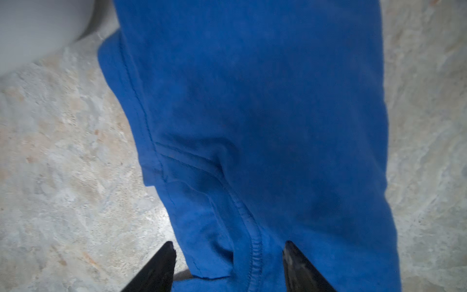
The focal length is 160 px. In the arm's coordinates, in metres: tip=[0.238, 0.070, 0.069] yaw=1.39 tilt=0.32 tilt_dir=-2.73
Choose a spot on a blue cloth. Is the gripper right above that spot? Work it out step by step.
Blue cloth: at (247, 85)
Where the gripper would land: (232, 213)
Gap right in the image ≈ 0.010 m
Gap up in the image ≈ 0.090 m
Image right, in the arm's axes = (cos(yaw), sin(yaw)) = (cos(1.39), sin(1.39)) = (0.180, 0.984)
Image up, in the arm's axes = (-sin(yaw), cos(yaw)) = (-0.984, 0.180)
Move = gap right × image right + gap up × image up = 0.010 × (0.180, 0.984) + 0.090 × (-0.984, 0.180) = (-0.087, 0.026) m
New position = tip + move = (0.238, 0.070) + (-0.087, 0.026) = (0.151, 0.096) m
Length of the move = √((-0.087)² + 0.026²) = 0.091 m
Lined up (within 0.02 m)? 0.091 ≥ 0.02, so no
